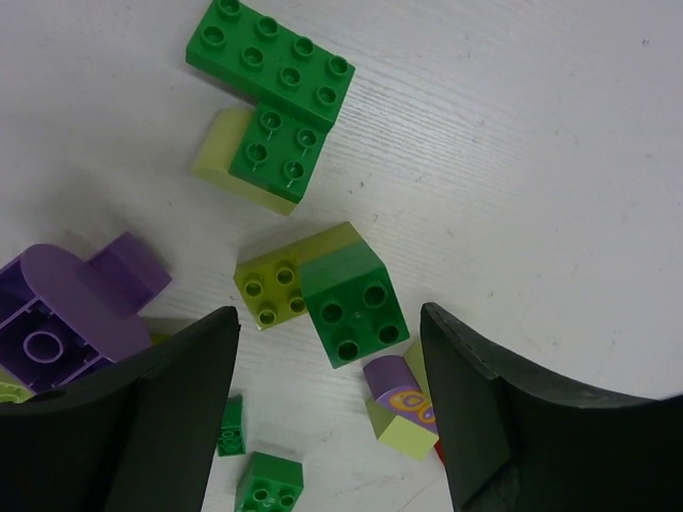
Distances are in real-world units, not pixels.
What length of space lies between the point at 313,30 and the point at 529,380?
17.6cm

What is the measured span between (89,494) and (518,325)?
0.24m

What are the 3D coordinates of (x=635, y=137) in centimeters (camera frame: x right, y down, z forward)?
(16.2, -6.8, 23.1)

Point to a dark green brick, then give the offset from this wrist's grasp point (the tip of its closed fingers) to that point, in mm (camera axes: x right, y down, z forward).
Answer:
[352, 304], offset (8, -3, 2)

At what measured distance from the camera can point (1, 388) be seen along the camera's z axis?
197 millimetres

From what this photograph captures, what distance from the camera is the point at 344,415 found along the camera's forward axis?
10.13 inches

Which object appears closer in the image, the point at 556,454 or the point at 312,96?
the point at 556,454

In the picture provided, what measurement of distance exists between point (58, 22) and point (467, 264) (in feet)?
0.74

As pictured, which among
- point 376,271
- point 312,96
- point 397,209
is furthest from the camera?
point 397,209

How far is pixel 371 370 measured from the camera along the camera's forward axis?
24.3 cm

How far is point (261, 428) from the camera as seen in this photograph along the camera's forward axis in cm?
25.1

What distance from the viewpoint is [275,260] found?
0.20m

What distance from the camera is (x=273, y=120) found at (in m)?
0.17

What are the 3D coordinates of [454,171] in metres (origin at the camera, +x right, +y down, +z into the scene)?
(0.058, -0.046, 0.221)

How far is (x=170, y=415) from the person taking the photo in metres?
0.09

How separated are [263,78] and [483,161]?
0.398ft

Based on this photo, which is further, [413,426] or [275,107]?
[413,426]

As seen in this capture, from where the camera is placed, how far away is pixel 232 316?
0.14 metres
